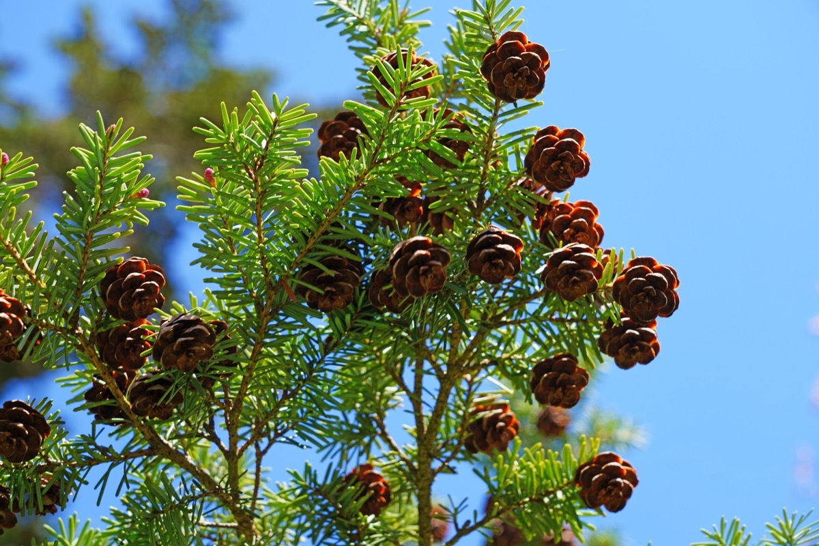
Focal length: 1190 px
The small pinecone near (515, 67) width (centimeters)? Number only.
1.8
Check whether the cluster of pine cones near (136, 340) measures more than 6.2 cm from side to side. Reply YES or NO.
NO.
From where this photo was taken, how far away is the cluster of pine cones near (136, 340) (centimeters)? Number only.
32.4
Distance of the small pinecone near (515, 67) from the lens (centimeters)? Number only.
32.3
